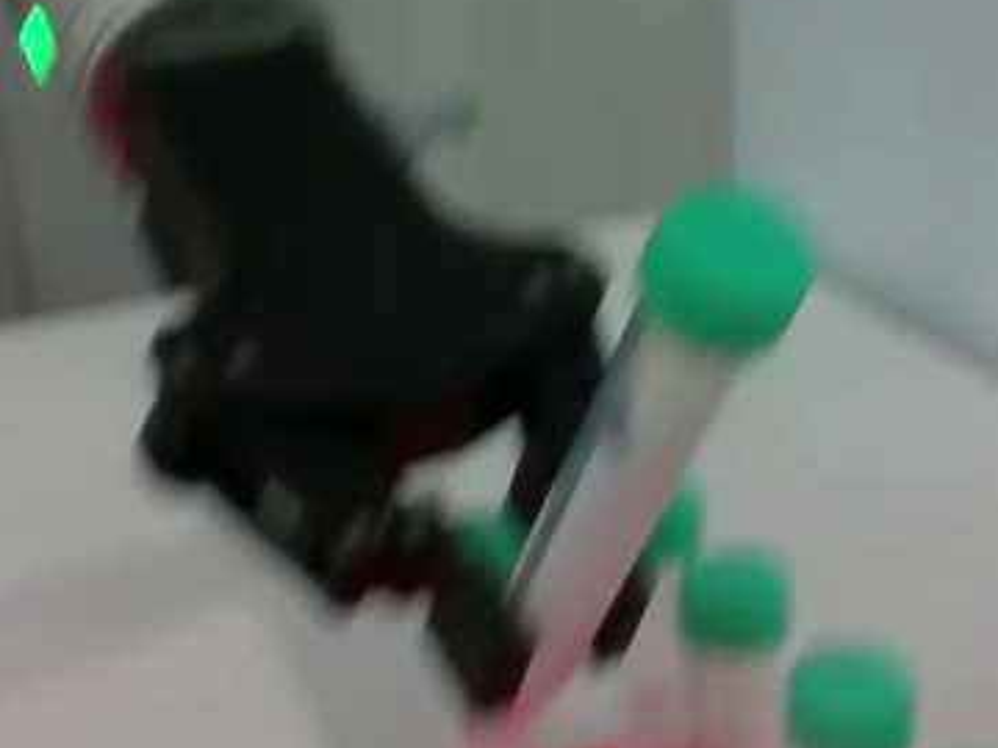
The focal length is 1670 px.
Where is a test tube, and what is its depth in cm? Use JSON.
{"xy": [852, 693], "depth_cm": 27.2}
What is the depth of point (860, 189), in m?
0.818
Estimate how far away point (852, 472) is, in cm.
65.0
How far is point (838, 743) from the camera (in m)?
0.272
